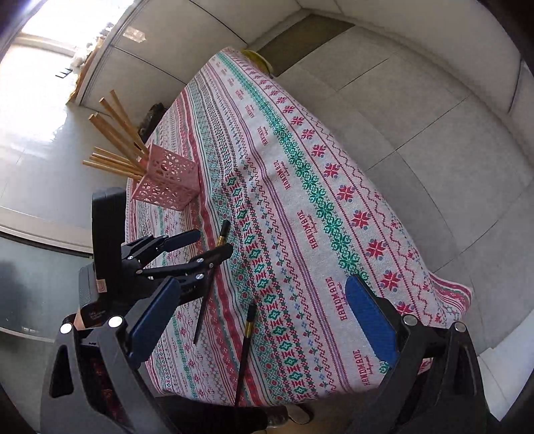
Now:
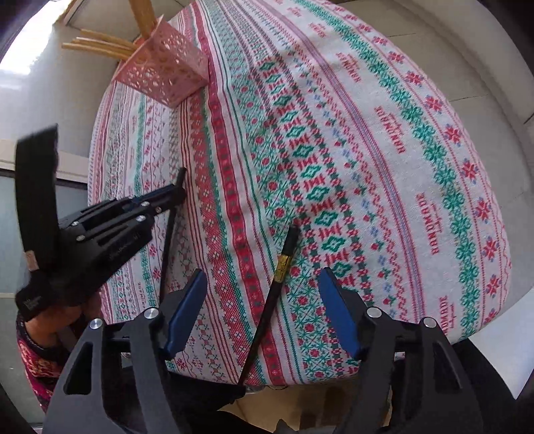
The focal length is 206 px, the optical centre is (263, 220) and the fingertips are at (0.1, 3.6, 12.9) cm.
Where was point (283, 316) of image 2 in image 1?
[253, 358]
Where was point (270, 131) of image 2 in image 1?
[237, 238]
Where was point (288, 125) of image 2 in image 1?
[245, 234]
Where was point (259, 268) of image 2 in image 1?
[238, 329]
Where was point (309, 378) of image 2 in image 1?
[274, 400]
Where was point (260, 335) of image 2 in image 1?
[243, 370]
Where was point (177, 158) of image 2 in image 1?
[188, 253]
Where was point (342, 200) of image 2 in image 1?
[277, 287]
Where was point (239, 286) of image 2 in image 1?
[229, 339]
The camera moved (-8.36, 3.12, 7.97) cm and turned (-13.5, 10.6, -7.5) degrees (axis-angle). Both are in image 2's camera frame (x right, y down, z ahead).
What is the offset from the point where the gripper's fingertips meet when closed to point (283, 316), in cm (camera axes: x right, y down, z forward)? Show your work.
Same point in image 1: (253, 358)
Lens distortion: too large to triangulate
Depth ~ 14.4 cm
Right of the camera ~ 1.6 cm
Down from the camera ~ 7.3 cm
Offset = (right, down, depth) - fingertips = (1.6, 7.3, 14.4) - (0.1, 3.6, 12.9) = (1.5, 3.7, 1.5) cm
Between the fingers? no
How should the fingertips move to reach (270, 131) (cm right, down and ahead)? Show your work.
Same point in image 1: (237, 238)
Lens distortion: small
With the camera's turn undone = (237, 238) rotated by (13.5, -10.6, 7.5) degrees = (197, 183)
Parallax in x = 197 - 270 = -73 px
Pixels from centre = 197 - 263 = -66 px
Depth = (focal length * move right - pixels from centre * move ahead) / parallax = (206 * (-8.36) - (-66) * 7.97) / (-73) = (-1722.16 - (-526.02)) / (-73) = -1196.14 / (-73) = 16.4 cm
Right of the camera ~ 0.6 cm
Down from the camera ~ -7.6 cm
Offset = (right, down, depth) - fingertips = (0.6, -7.6, 16.4) - (0.1, 3.6, 12.9) = (0.5, -11.2, 3.5) cm
Between the fingers? no
